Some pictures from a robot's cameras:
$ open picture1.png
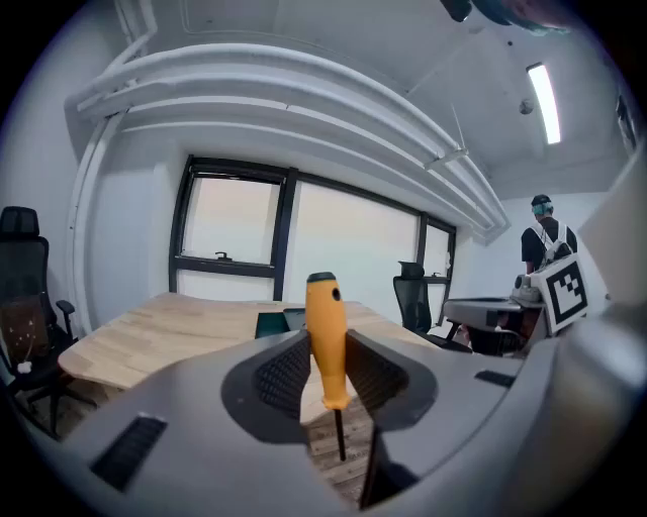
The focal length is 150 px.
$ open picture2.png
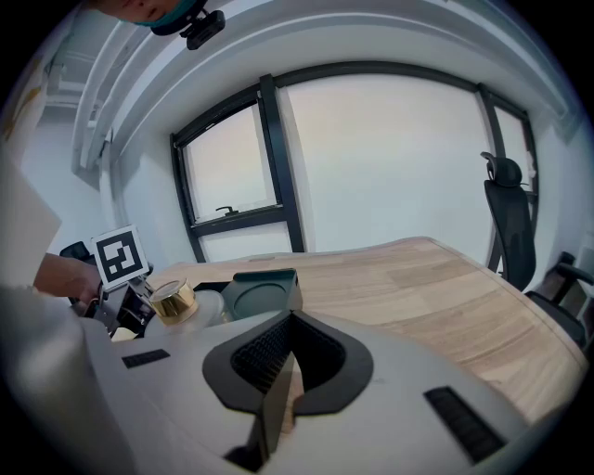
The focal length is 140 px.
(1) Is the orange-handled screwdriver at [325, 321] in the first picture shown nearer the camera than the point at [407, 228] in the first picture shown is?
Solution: yes
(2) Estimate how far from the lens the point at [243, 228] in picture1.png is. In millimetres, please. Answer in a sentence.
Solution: It's about 1100mm away.
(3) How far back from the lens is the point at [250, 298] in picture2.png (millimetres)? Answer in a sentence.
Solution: Its depth is about 207mm.
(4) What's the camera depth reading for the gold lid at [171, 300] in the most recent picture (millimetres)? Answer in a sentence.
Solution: I'd estimate 65mm.
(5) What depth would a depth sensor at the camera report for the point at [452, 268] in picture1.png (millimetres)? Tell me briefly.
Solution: 2003mm or so.
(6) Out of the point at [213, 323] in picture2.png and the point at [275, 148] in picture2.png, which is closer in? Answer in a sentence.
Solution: The point at [213, 323] in picture2.png is closer.
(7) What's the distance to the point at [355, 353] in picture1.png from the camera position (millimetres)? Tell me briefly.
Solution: Roughly 95mm.
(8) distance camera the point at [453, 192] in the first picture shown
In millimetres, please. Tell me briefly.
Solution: Approximately 1393mm.
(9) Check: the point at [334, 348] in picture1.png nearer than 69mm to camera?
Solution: no
